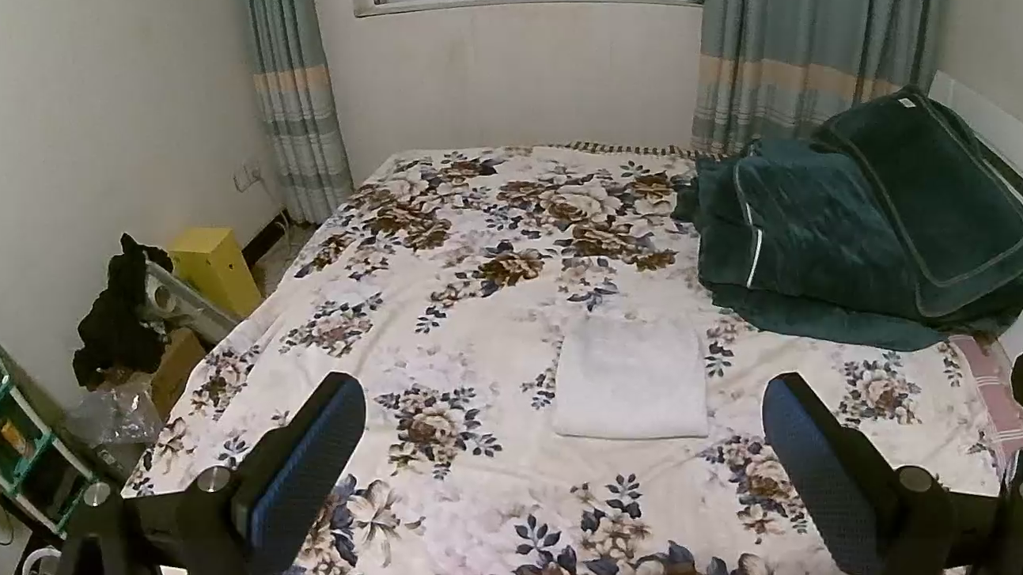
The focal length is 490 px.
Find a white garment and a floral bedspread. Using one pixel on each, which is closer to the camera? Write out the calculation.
White garment: at (631, 380), depth ≈ 79.8 cm
Floral bedspread: at (479, 489), depth ≈ 65.0 cm
Depths: 65.0 < 79.8
Closer to the camera: floral bedspread
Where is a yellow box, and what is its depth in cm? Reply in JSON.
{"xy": [214, 267], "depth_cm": 143.8}
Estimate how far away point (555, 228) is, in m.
1.196
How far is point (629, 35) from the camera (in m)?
1.557
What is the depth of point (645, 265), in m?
1.067
